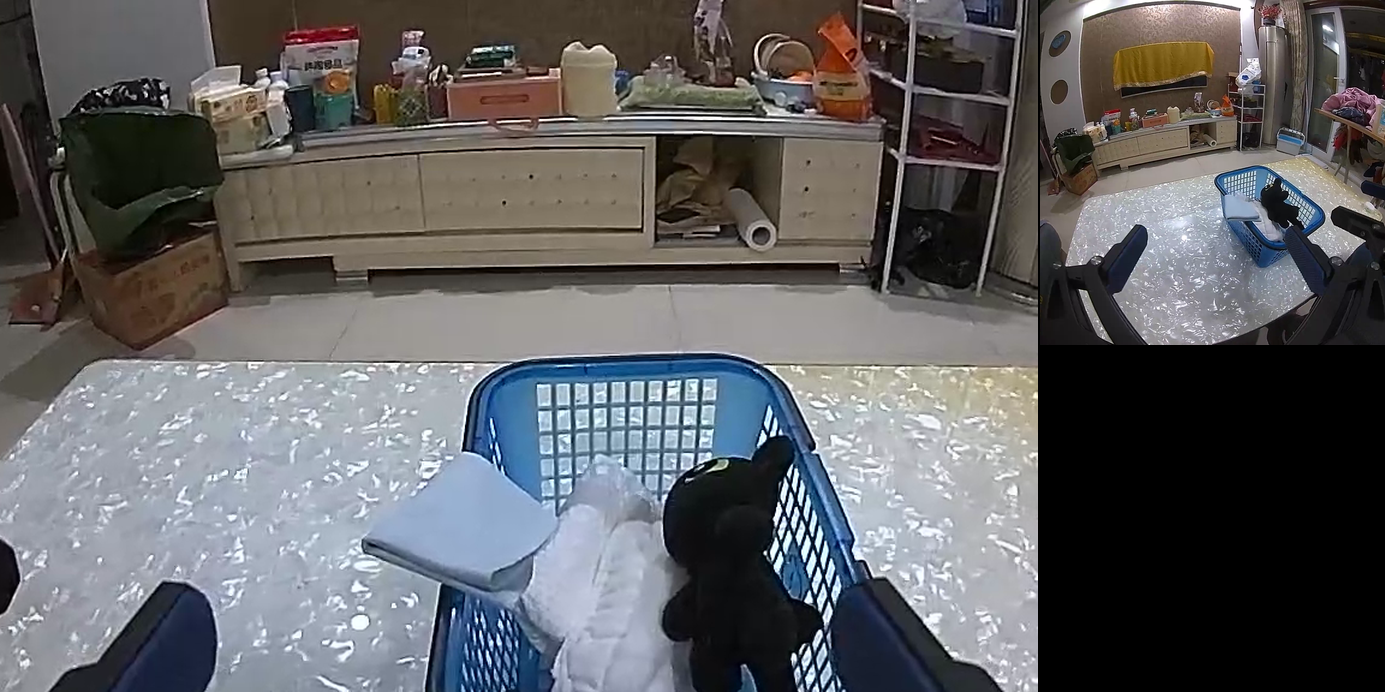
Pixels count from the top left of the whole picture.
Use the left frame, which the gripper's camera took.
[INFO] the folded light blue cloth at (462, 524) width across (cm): 6.1
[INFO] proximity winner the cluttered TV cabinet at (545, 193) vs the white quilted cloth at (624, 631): white quilted cloth
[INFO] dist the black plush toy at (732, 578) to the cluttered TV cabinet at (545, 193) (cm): 152.1
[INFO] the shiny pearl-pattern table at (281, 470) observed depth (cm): 56.9
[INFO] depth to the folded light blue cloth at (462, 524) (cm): 30.9
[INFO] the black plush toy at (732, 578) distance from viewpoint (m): 0.329
